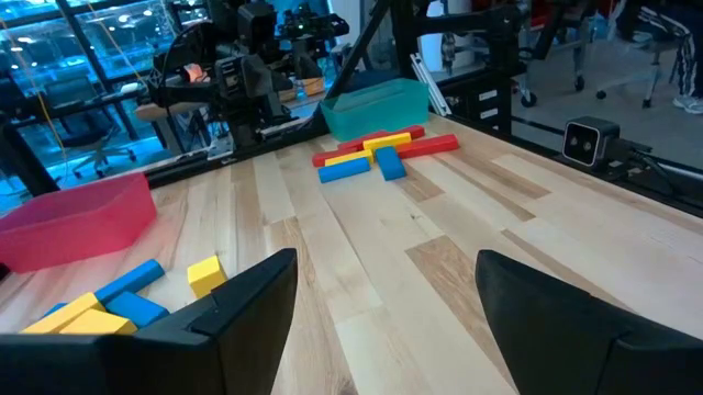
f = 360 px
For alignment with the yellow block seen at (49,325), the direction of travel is left.
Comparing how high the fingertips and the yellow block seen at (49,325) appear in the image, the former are higher.
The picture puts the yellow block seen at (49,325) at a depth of 30.1 cm.
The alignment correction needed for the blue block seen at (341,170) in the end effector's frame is 2.9 cm to the left and 6.4 cm down.
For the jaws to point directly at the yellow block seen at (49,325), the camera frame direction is down.
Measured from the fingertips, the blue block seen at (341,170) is 35.2 cm away.
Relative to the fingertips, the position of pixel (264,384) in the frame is lower.
